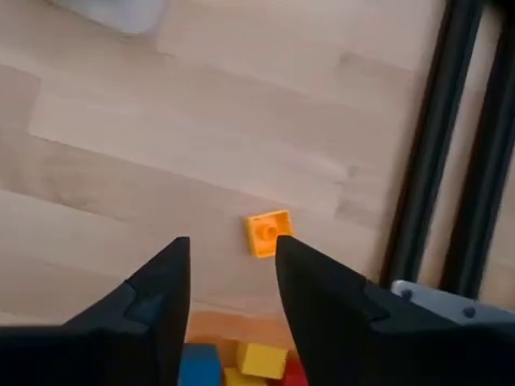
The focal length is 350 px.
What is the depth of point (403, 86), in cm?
30.3
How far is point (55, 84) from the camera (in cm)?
28.0
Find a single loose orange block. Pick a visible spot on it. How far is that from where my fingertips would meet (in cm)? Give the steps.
Where the fingertips would meet: at (242, 253), depth: about 10.9 cm
Single loose orange block: at (268, 232), depth: about 27.8 cm
Ahead = object depth - fingertip depth = 27.8 - 10.9 = 16.9 cm
Right of the fingertips: about 3.8 cm
Down from the fingertips: about 1.2 cm
Total distance = sqrt(ahead^2 + right^2 + down^2) = sqrt(16.9^2 + 3.8^2 + 1.2^2) = 17.4 cm
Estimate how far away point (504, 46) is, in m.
0.301
